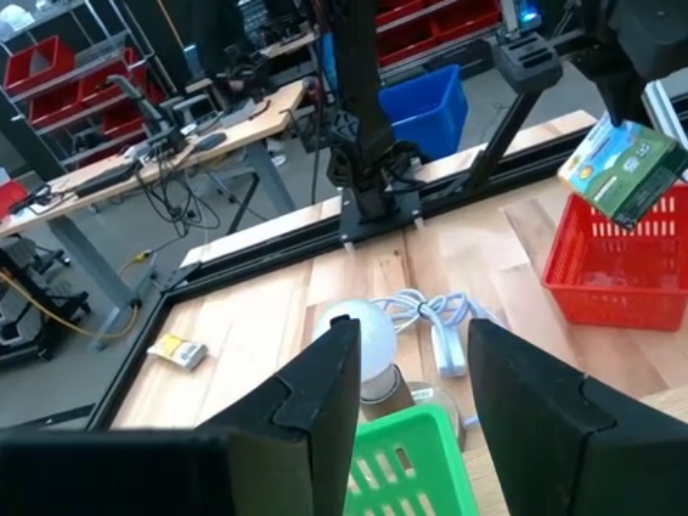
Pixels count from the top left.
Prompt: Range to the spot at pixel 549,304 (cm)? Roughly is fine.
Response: Approximately 44 cm.

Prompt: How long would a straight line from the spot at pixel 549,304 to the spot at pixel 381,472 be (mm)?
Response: Just about 335 mm.

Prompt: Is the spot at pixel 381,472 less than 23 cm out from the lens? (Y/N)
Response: Y

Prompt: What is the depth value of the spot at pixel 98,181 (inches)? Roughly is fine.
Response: The spot at pixel 98,181 sits about 84 in away.

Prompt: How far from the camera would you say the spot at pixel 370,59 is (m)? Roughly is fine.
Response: Around 0.52 m.

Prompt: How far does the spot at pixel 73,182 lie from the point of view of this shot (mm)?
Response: That's 2354 mm.

